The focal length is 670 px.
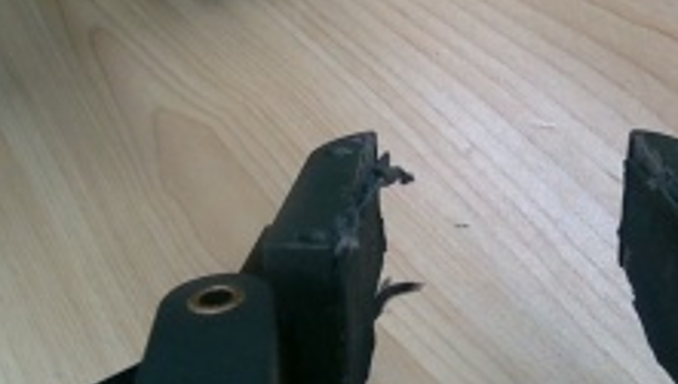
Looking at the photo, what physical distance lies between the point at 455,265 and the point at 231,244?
67 mm

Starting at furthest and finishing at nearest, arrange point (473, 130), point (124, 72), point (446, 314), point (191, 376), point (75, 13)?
point (75, 13) > point (124, 72) > point (473, 130) > point (446, 314) > point (191, 376)

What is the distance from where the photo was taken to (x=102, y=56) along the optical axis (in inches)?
10.34

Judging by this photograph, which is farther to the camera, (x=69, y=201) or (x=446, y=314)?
(x=69, y=201)

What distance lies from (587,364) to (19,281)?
0.171 meters

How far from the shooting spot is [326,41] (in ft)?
0.738

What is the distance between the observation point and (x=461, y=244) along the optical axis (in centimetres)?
17.3

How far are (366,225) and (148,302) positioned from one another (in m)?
0.132

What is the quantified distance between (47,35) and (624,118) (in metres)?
0.224

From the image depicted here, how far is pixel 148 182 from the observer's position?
22.3 cm

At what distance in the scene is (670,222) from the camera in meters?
0.079

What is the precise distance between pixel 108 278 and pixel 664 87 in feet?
0.555

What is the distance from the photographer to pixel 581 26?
0.191 m

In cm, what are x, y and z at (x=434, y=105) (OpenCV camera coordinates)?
(2.9, -2.6, 19.6)

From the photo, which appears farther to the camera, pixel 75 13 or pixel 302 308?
pixel 75 13

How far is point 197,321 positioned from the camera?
2.73 inches

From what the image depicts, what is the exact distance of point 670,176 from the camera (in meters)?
0.081

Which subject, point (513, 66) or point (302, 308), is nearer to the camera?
point (302, 308)

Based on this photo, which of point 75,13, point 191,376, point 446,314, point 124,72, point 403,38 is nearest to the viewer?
point 191,376

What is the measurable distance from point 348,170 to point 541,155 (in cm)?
10.1

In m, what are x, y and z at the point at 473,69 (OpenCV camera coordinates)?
(0.041, -0.037, 0.198)

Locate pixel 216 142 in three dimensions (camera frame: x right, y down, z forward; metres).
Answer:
(-0.038, -0.016, 0.221)

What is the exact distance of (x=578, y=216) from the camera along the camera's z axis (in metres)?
0.164
